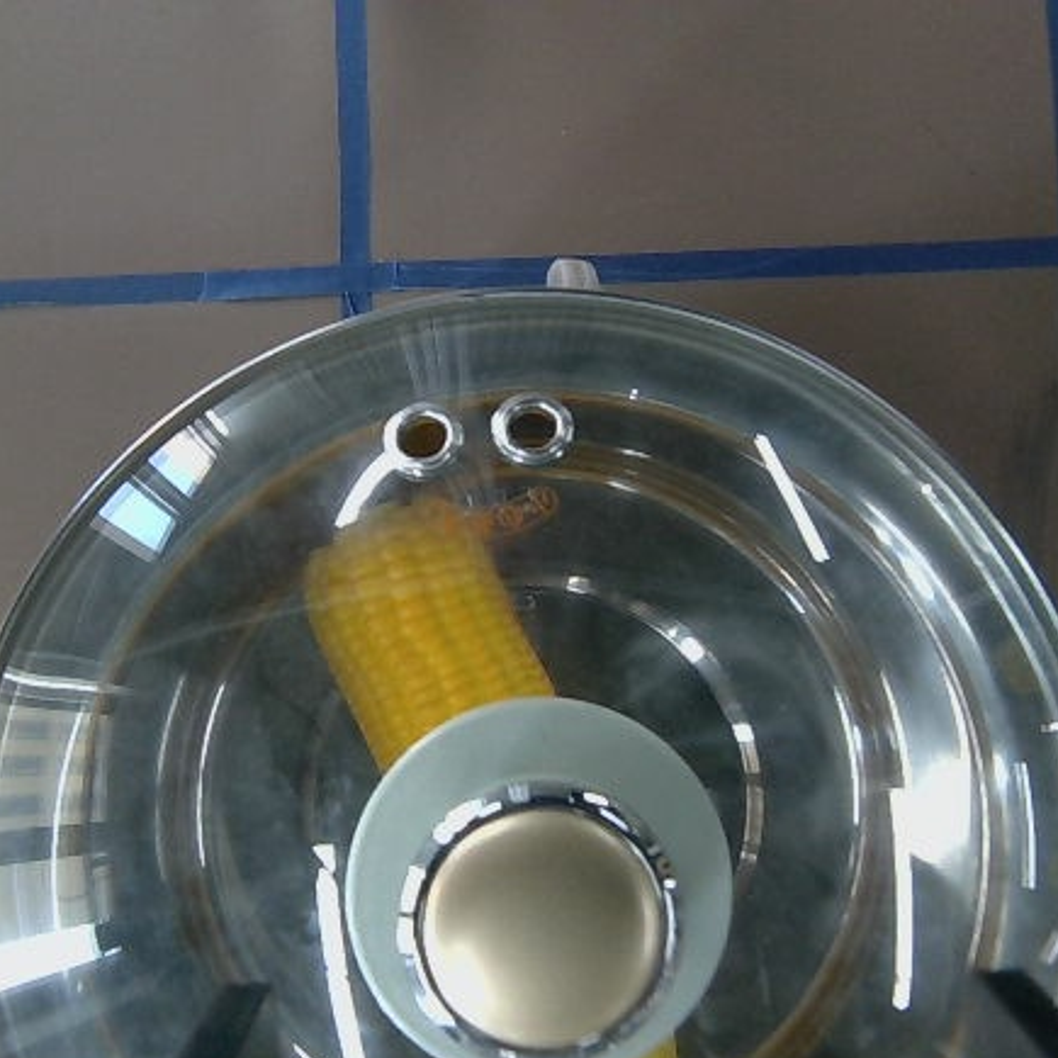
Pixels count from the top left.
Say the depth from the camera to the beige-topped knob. 17 centimetres.
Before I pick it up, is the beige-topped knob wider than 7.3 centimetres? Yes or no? No.
